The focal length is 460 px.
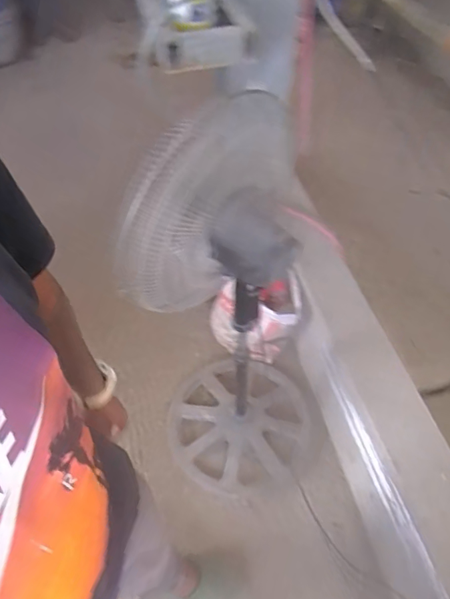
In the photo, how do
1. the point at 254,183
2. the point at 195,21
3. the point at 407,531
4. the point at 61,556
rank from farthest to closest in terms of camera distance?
the point at 195,21, the point at 407,531, the point at 254,183, the point at 61,556

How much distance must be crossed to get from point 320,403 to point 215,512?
0.508m

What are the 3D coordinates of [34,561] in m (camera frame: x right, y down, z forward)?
(-0.135, 0.186, 0.322)

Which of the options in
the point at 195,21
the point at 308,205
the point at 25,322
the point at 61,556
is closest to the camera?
the point at 25,322

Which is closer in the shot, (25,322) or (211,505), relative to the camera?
(25,322)

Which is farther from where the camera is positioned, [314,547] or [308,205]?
[308,205]

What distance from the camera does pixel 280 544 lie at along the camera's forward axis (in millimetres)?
1363

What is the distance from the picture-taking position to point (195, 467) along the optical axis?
4.957 feet

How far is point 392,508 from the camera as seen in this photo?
1204 millimetres

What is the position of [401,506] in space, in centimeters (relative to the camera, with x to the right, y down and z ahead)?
(45.3, 53.2, 116.8)

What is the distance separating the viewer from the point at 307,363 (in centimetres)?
167.4

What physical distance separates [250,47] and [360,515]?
4.648ft

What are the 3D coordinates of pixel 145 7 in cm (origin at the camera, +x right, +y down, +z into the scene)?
(-24.3, -89.3, 138.8)

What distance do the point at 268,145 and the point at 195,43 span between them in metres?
0.610

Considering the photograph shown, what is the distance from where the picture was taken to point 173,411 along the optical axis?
1623mm

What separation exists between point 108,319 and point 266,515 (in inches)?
37.17

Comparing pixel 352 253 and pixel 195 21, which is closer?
pixel 195 21

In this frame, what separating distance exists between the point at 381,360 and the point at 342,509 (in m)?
0.486

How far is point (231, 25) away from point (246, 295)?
760 mm

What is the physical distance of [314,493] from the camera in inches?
57.17

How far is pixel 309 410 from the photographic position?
1599 millimetres

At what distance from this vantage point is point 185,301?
3.012ft

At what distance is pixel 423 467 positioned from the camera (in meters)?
1.159
